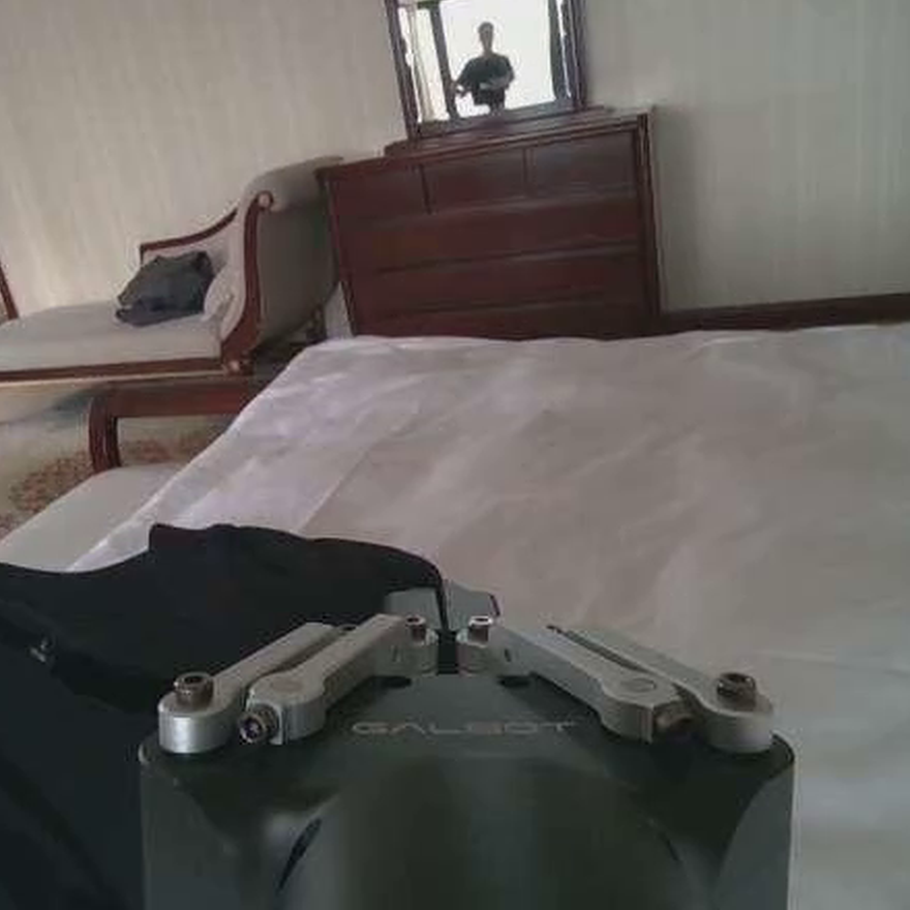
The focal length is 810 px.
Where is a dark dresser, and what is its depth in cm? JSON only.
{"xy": [495, 232], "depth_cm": 283.1}
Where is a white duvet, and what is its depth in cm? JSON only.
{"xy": [826, 511], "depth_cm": 75.0}
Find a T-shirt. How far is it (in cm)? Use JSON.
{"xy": [491, 67], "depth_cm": 304.4}
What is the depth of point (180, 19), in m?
3.402
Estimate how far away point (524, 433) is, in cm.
103.6
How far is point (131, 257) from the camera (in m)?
3.963
